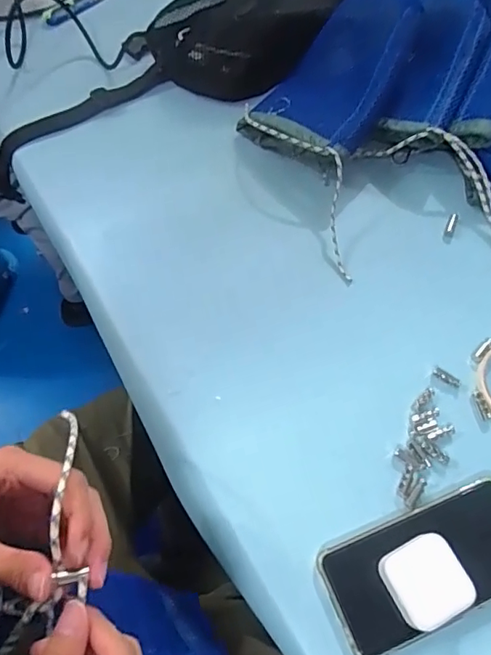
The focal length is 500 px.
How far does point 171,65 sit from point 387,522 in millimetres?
547

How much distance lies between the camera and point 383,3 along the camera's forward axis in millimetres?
550

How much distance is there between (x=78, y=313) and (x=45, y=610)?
884mm

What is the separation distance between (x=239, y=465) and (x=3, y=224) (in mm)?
1176

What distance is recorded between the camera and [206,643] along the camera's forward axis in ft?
1.35

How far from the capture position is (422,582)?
36.8 centimetres

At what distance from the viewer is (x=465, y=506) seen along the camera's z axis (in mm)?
410

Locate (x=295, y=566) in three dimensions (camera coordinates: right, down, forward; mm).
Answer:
(39, 187, 395)

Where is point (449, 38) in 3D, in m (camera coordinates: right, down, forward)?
(0.224, -0.316, 0.553)

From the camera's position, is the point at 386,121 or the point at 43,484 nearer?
the point at 43,484

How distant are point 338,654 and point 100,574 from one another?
0.20m

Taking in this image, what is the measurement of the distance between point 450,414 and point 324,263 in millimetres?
186

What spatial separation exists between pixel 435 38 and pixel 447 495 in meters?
0.48

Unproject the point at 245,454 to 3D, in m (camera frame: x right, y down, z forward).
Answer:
(0.000, 0.110, 0.436)

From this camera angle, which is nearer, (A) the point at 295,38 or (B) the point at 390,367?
(B) the point at 390,367

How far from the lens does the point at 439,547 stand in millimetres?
377

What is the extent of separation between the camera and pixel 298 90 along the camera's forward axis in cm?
59.4

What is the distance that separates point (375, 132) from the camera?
21.68 inches

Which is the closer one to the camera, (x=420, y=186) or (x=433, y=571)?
(x=433, y=571)

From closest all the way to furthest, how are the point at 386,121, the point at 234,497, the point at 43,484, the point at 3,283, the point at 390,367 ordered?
1. the point at 43,484
2. the point at 234,497
3. the point at 390,367
4. the point at 386,121
5. the point at 3,283

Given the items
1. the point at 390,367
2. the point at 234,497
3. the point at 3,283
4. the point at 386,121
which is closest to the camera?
the point at 234,497

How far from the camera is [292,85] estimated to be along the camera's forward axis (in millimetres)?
598

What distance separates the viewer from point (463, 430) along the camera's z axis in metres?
0.45
